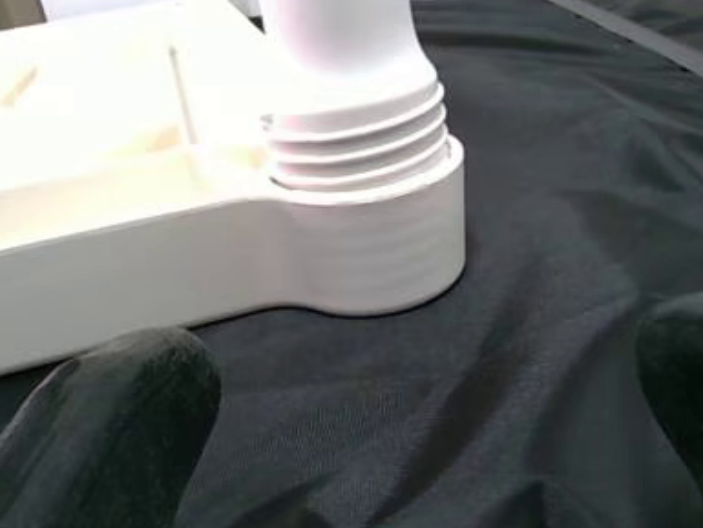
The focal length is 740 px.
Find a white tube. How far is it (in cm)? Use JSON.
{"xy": [355, 125], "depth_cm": 16.7}
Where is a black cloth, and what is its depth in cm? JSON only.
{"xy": [444, 527], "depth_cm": 13.4}
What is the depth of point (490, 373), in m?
0.170
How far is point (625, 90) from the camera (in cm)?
33.7
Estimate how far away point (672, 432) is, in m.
0.095
